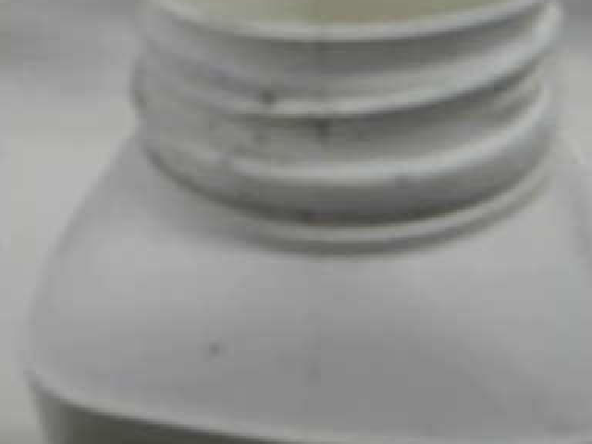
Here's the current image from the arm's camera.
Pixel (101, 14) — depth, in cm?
34.5
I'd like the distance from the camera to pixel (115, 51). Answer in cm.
31.3
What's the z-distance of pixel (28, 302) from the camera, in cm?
19.6
